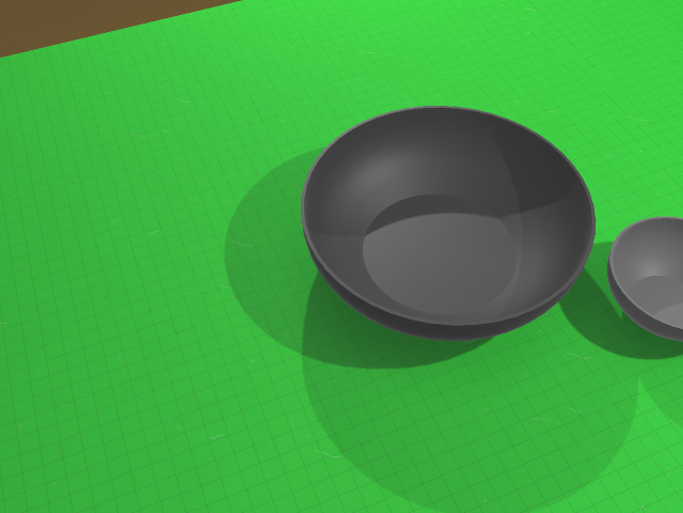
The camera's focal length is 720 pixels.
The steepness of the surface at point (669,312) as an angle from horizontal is 0°.
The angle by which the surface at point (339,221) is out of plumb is 55°.
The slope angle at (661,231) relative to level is 74°.
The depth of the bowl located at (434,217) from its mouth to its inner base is 0.050 m.
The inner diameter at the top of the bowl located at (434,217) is 0.182 m.
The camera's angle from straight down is 38°.
